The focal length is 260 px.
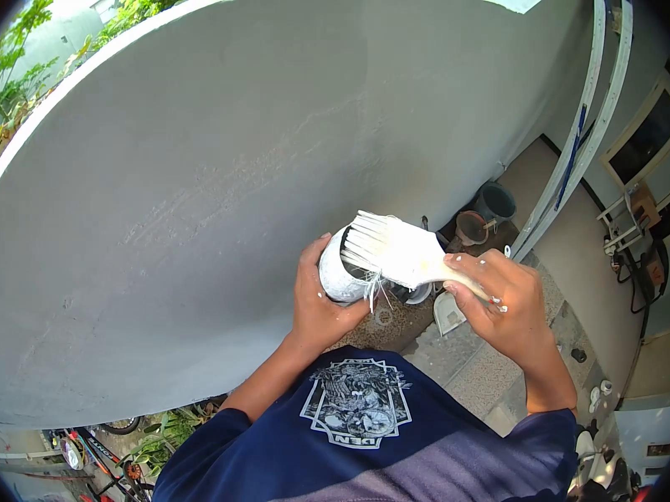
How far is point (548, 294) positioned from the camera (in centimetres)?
160.8

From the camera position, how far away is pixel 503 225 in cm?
185.0

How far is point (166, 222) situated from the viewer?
0.693 ft

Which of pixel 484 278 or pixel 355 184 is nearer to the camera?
pixel 484 278

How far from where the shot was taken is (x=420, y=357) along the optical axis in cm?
145.6

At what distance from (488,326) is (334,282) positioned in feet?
0.57

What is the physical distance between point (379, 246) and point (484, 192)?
1.74 meters

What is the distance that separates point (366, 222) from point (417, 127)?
22.9 centimetres

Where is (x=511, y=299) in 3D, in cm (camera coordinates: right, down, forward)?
(15.6, 4.2, 18.7)

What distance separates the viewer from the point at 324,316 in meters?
0.32

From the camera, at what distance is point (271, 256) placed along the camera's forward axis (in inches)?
17.02

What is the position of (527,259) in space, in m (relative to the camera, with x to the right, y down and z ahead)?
(1.568, 0.066, 1.662)

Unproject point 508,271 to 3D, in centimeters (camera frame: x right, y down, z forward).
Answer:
(15.8, 1.8, 19.6)

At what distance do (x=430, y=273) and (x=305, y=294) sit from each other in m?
0.15

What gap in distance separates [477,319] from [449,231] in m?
1.62

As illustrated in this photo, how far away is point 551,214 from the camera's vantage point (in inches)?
39.74

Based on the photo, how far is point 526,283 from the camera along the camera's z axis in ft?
0.61

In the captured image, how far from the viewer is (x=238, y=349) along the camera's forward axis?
0.70 meters

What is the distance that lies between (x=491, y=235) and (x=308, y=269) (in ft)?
5.80
